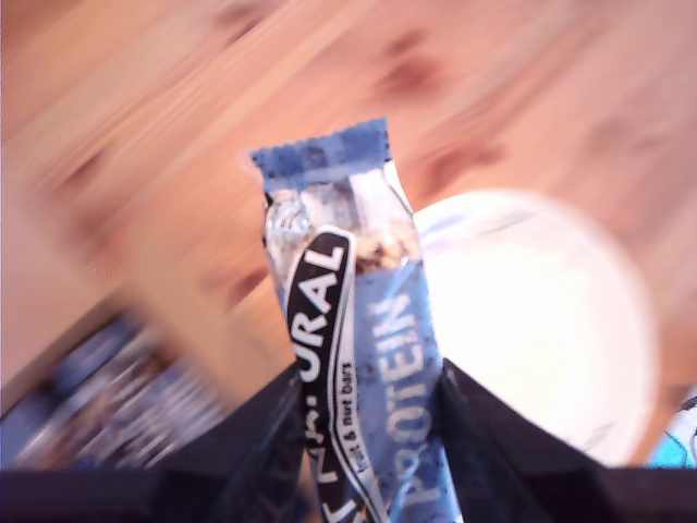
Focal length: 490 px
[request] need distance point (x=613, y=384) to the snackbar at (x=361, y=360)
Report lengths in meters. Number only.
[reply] 0.266
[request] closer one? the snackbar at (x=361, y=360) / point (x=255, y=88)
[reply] snackbar at (x=361, y=360)
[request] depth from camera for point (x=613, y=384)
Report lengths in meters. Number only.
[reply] 0.322
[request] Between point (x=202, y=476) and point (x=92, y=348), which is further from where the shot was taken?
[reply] point (x=92, y=348)
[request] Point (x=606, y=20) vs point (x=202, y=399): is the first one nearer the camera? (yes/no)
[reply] no
